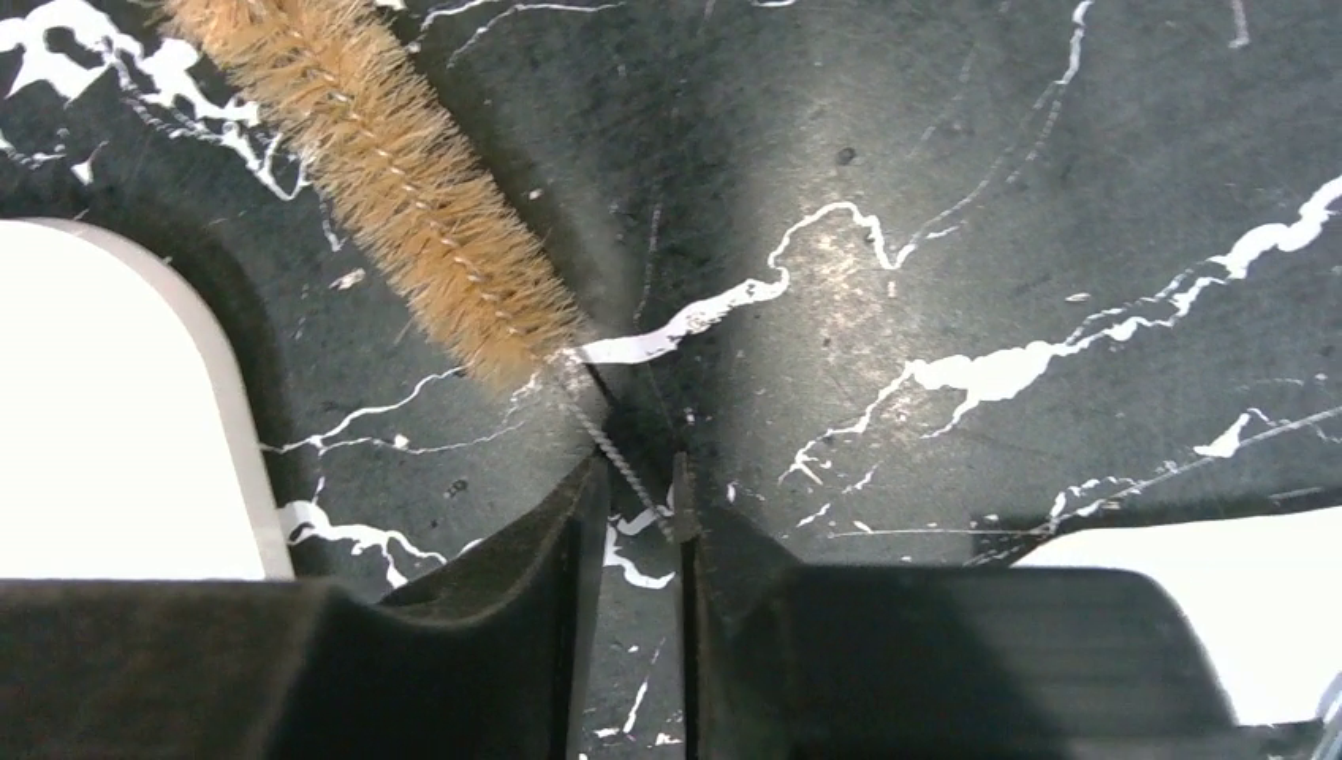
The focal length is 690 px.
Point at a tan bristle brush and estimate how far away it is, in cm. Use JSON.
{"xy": [309, 54], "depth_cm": 12.8}
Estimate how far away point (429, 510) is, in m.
0.160
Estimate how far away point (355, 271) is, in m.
0.142
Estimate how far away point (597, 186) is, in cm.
13.4
